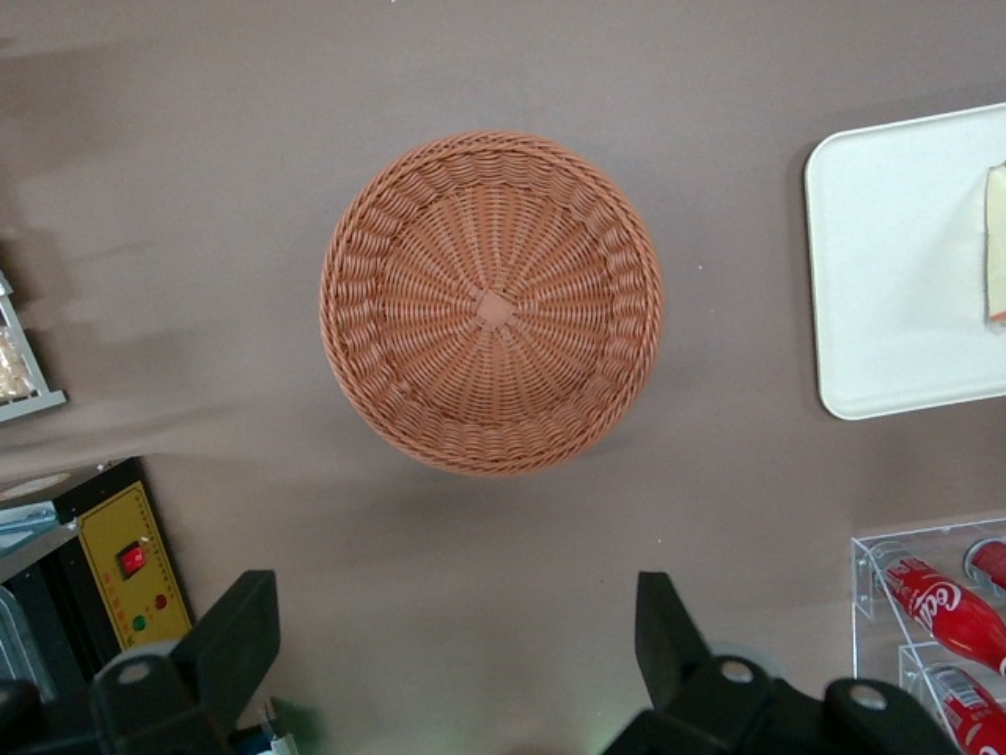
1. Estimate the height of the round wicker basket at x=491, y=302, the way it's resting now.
about 5.7 centimetres
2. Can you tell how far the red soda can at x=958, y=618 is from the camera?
about 51.0 centimetres
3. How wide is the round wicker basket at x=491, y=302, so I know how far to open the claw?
about 28.9 centimetres
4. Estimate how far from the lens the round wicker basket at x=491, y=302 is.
about 55.9 centimetres
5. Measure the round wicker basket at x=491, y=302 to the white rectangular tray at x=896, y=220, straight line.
about 37.9 centimetres
